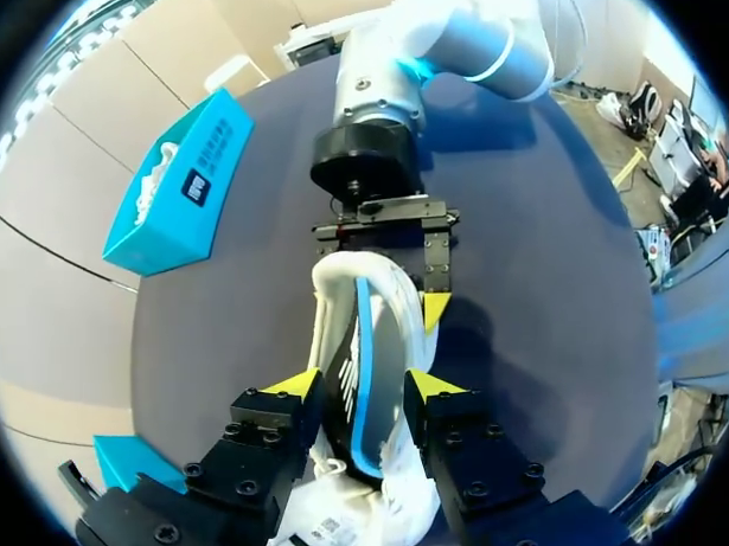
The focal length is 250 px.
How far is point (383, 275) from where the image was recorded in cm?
14.1

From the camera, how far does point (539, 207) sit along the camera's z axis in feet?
0.765

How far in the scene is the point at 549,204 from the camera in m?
0.230

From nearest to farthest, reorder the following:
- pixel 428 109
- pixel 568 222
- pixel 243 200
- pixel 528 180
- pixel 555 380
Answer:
pixel 555 380 → pixel 568 222 → pixel 528 180 → pixel 428 109 → pixel 243 200

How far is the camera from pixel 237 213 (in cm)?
38.0

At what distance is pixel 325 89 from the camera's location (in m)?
0.456

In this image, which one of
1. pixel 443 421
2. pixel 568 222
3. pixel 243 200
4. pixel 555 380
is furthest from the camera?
pixel 243 200

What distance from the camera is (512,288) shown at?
0.218 metres

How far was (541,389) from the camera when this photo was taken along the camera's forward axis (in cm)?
17.6

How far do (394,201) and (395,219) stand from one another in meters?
0.015

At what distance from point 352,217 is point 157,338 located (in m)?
0.462

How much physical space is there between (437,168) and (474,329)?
7.91 inches

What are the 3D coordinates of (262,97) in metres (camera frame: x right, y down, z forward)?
(-0.297, -0.512, 0.555)

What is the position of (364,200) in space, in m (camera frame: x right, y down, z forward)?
(0.000, -0.061, 0.206)

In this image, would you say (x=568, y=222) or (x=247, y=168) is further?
(x=247, y=168)

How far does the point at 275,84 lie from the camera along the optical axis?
57.0cm

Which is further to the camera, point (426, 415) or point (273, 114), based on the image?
point (273, 114)

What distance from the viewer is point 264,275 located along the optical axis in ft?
1.034

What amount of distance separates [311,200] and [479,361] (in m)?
0.288

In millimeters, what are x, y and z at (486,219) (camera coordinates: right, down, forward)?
(135, -59, 250)

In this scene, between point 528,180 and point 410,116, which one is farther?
point 528,180

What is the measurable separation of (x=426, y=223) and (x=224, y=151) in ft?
1.444

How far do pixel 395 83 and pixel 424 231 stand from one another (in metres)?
0.150
